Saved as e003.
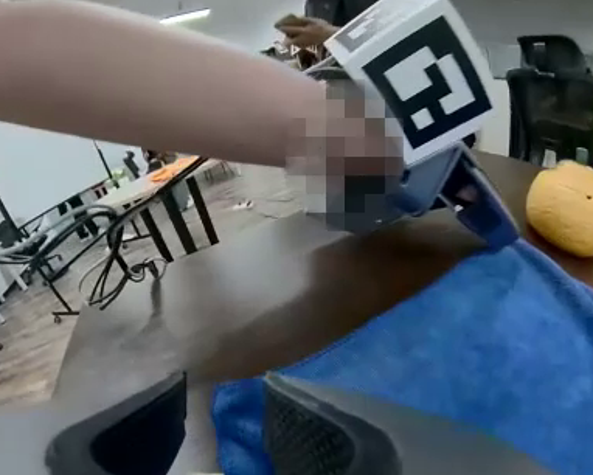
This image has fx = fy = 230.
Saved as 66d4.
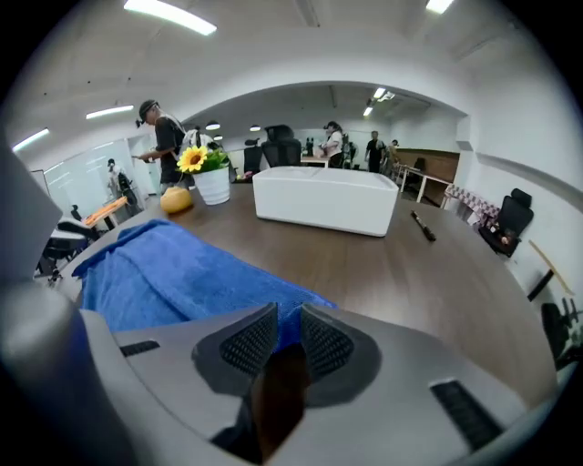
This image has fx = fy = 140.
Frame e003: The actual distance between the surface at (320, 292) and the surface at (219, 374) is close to 9.6 cm.
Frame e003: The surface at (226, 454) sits 8.2 cm from the camera.
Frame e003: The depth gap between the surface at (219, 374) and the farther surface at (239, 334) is 2.8 cm.
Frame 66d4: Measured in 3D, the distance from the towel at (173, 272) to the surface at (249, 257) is 10.8 cm.
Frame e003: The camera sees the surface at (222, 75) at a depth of 11.4 cm.
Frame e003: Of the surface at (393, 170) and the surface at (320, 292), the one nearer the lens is the surface at (393, 170).
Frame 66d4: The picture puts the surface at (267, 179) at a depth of 23.7 cm.
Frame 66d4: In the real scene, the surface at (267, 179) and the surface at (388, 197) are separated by 20.4 cm, point to point.
